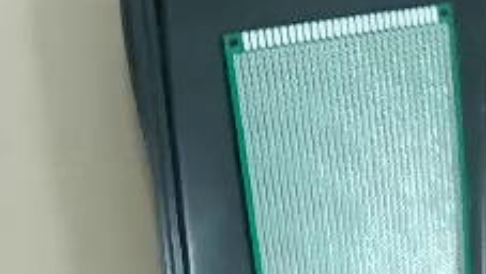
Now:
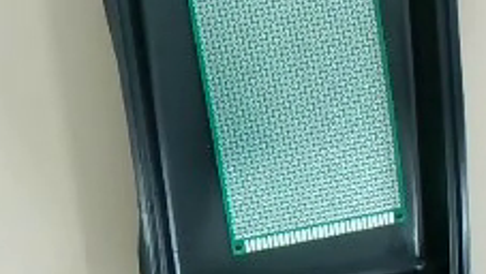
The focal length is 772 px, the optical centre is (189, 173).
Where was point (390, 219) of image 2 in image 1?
out of view
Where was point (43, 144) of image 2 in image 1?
[30, 246]
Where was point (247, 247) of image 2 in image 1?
out of view
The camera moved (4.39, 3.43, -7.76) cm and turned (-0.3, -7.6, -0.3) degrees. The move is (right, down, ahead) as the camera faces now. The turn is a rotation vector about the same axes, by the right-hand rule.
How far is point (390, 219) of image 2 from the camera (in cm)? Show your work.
In image 1: out of view, so can't triangulate
Depth by eye ~ 33.8 cm
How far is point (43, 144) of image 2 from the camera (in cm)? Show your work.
In image 1: (30, 246)
Lens distortion: small
With the camera's turn undone = (30, 246) rotated by (0.3, 7.6, 0.3) degrees = (134, 240)
Shift in y = 240 - 144 = 96 px
Pixels from centre = 240 - 173 = 67 px
Depth = (focal length * move down - pixels from centre * move ahead) / shift = (772 * 3.43 - 67 * (-7.76)) / 96 = (2647.96 - (-519.92)) / 96 = 3167.88 / 96 = 33.0 cm
